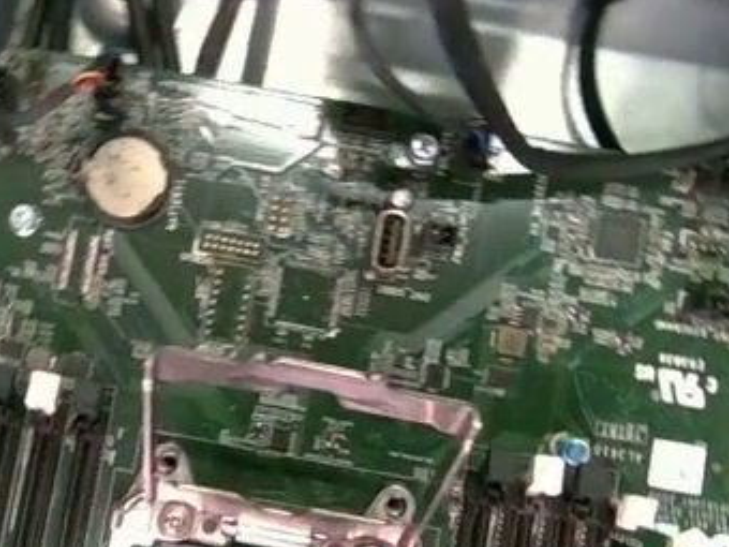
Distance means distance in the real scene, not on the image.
[INFO] spatial distance pixel (466, 498) to pixel (667, 217): 0.087 m
[INFO] distance camera to pixel (376, 112): 0.215 m
[INFO] distance from pixel (462, 97) to pixel (485, 363): 0.072 m
[INFO] pixel (667, 217) depth (from camera): 0.225 m
